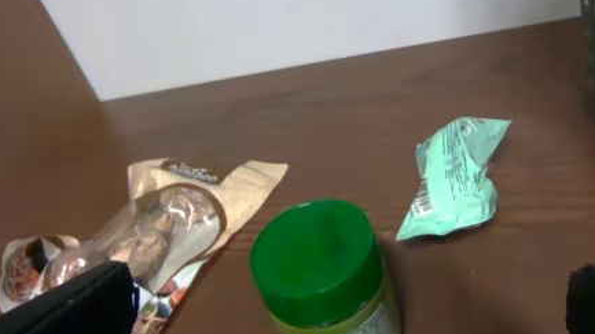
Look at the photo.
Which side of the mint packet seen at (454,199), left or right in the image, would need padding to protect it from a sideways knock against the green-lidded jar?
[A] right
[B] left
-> B
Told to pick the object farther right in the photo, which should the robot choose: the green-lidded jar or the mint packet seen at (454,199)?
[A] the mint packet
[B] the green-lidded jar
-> A
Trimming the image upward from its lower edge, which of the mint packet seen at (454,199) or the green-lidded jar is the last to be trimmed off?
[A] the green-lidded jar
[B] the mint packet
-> B
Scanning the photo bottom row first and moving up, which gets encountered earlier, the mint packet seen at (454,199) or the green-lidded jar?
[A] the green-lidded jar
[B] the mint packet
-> A
